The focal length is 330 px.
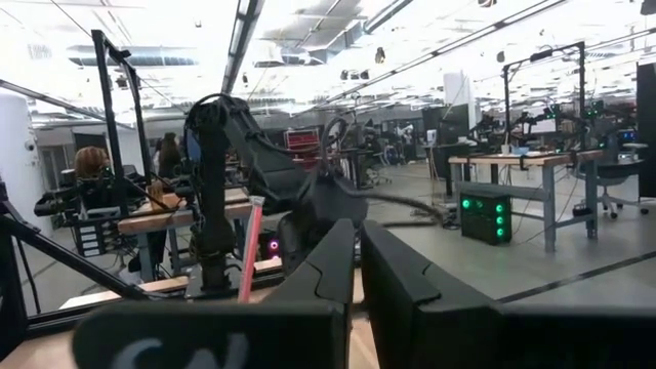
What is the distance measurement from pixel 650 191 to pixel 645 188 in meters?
0.045

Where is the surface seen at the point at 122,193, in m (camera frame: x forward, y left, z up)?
(2.058, 1.277, -0.074)

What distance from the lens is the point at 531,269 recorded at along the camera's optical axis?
2.565 m

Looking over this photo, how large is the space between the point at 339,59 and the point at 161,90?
272.6 cm

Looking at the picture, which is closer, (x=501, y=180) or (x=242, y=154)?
(x=242, y=154)

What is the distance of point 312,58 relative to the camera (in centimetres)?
519.0

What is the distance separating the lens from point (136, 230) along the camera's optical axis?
1.799m

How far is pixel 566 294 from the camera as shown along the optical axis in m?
2.164

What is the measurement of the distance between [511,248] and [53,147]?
5838 millimetres

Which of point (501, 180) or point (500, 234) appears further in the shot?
point (501, 180)

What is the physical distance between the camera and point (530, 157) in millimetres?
2725

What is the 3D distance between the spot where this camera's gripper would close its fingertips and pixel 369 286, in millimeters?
20

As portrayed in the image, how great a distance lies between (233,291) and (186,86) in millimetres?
4819

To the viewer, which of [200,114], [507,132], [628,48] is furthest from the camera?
[628,48]

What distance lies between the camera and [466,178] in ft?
12.177

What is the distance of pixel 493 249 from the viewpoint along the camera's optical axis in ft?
9.913

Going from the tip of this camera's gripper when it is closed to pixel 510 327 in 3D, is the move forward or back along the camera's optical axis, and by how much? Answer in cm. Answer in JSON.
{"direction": "back", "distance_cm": 7.4}

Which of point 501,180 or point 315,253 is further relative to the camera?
point 501,180

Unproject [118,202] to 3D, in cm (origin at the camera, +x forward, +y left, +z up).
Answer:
(203.0, 128.6, -13.0)

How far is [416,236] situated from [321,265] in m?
3.814

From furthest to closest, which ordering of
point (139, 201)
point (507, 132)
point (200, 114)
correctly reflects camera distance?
point (507, 132)
point (139, 201)
point (200, 114)

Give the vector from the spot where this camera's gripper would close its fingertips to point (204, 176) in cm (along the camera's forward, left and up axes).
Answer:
(50.9, 23.9, 2.7)

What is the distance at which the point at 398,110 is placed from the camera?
5.463 m

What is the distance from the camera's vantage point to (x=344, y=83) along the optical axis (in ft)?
17.648

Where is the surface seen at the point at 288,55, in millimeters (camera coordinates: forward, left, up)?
(5121, 593, 1942)

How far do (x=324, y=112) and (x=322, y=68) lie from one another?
27.18 inches

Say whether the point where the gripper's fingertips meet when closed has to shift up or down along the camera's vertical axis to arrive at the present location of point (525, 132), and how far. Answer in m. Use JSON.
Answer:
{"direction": "up", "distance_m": 0.507}
